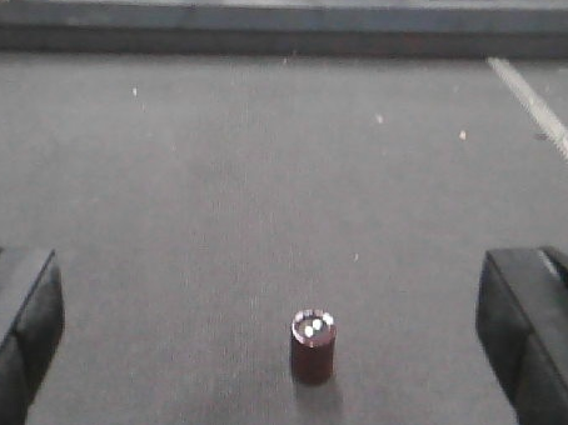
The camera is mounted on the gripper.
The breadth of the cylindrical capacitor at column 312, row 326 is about 2.9 cm.
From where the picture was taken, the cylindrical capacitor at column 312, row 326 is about 41.9 cm away.
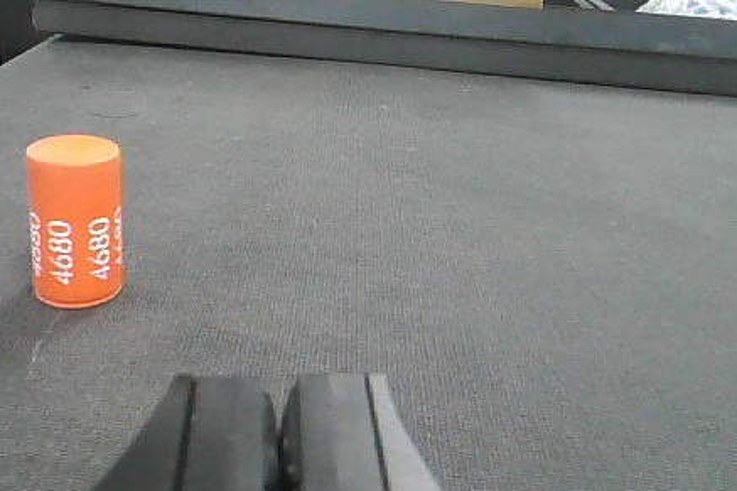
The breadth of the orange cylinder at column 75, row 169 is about 4.5 cm.
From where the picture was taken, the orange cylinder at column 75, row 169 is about 39.6 cm away.
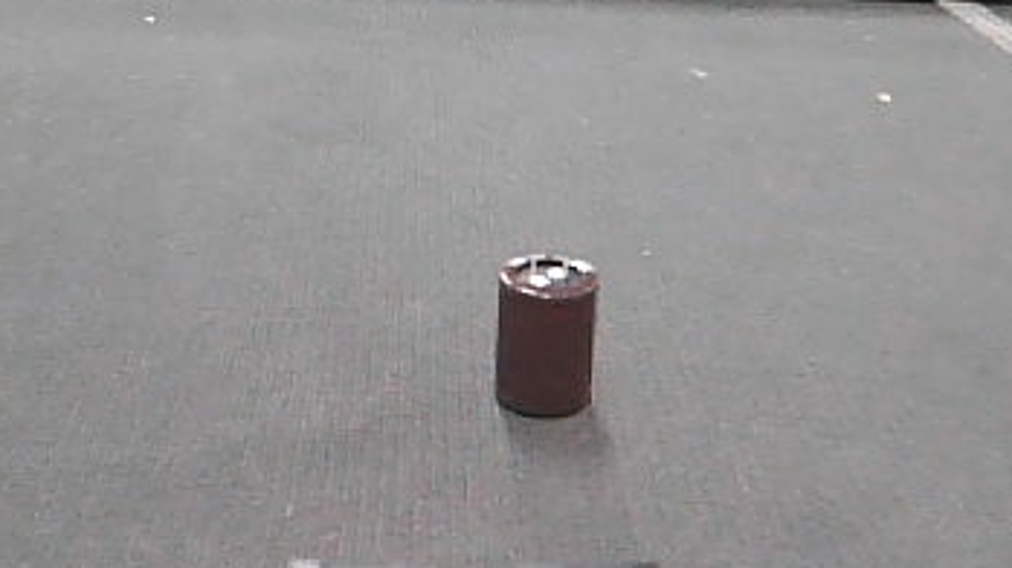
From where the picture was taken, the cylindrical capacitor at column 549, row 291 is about 41.5 cm away.
